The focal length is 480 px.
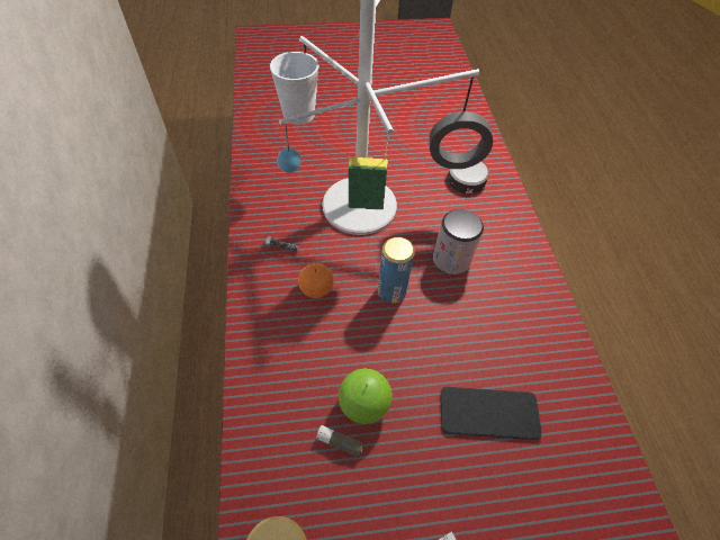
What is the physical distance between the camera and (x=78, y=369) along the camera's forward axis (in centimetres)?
91.7

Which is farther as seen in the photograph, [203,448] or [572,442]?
[203,448]

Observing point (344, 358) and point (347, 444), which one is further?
point (344, 358)

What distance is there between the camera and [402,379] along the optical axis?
79.2 cm

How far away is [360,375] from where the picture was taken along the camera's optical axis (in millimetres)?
719

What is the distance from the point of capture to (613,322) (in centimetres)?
169.5

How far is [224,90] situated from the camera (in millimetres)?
2377

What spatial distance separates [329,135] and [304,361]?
57.2 centimetres

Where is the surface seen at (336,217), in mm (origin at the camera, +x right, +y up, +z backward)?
(-47, 106, -968)

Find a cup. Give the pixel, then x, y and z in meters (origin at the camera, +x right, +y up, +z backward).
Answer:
[296, 90], at (-0.104, 0.292, -0.780)

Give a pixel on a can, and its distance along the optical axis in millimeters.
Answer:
[395,269], 780 millimeters

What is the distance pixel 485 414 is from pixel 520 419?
0.179 feet

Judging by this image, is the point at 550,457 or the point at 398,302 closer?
the point at 550,457

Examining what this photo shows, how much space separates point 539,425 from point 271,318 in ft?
1.56

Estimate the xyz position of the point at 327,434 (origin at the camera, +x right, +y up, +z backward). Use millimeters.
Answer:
(-48, -247, -717)

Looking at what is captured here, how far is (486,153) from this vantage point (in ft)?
2.76

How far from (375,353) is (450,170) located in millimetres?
448

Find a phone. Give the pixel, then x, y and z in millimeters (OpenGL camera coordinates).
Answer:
(489, 413), at (205, -226, -756)

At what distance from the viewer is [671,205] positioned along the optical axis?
2.02 m

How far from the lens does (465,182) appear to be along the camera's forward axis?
1008mm
